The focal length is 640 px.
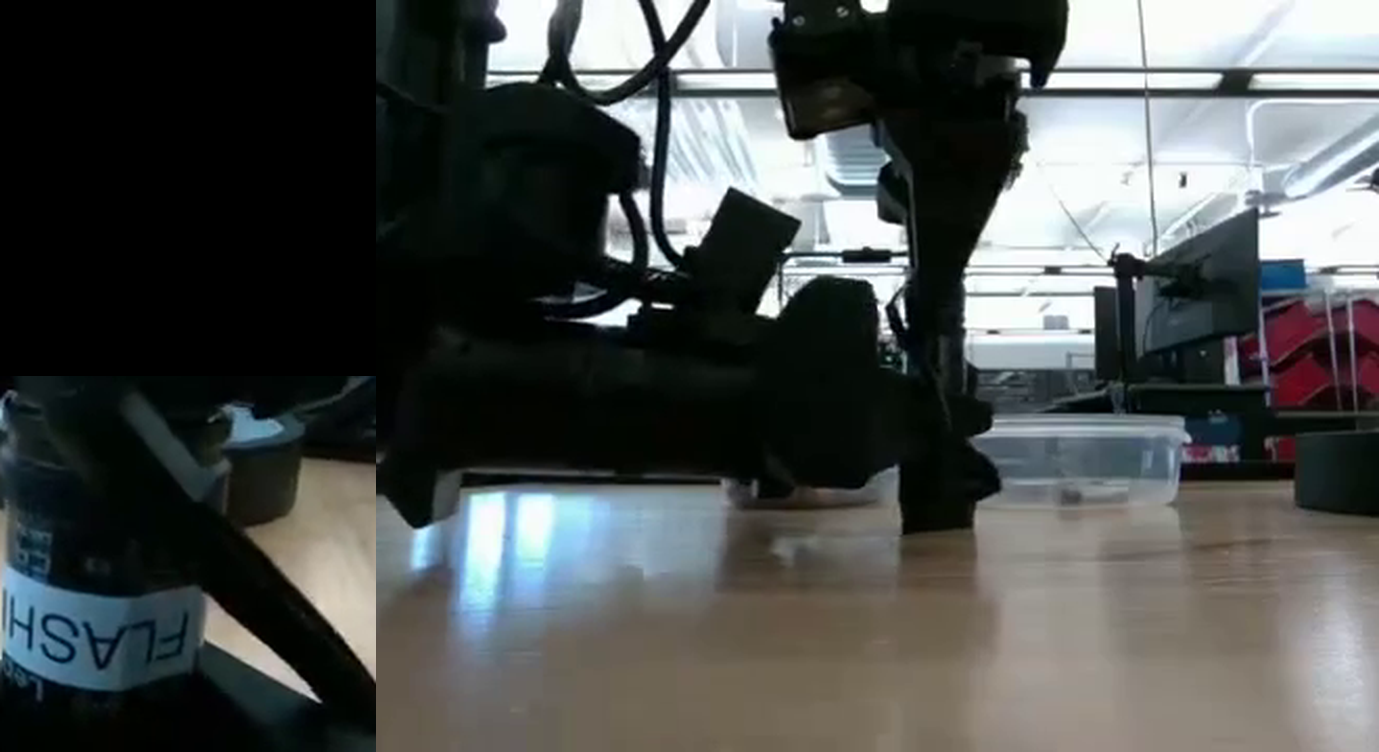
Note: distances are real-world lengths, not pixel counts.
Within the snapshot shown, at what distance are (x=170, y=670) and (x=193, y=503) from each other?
23 mm

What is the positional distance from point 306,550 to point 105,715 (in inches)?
9.28

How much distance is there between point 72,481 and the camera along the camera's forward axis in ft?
0.223

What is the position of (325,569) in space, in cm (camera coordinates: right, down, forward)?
(5.4, 0.2, 28.4)

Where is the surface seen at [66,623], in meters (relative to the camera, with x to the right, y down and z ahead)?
(-0.014, 0.007, 0.073)

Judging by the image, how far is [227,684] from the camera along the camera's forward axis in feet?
0.288

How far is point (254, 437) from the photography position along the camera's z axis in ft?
1.052

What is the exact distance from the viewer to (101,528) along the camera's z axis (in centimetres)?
7.0

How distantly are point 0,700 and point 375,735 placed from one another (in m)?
0.044

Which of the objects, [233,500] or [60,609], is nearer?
[60,609]

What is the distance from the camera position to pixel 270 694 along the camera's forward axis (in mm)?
86

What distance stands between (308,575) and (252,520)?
55 mm

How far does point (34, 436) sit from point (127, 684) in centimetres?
3.1

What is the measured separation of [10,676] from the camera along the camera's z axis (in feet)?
0.261

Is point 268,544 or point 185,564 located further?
point 268,544

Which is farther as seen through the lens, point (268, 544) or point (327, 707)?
point (268, 544)

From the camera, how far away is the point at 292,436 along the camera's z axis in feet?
1.104

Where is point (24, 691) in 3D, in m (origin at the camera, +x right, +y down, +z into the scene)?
(-0.020, 0.016, 0.078)

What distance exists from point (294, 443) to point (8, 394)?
0.273 metres

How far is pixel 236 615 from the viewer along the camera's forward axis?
0.241ft

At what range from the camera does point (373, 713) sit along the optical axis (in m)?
0.081
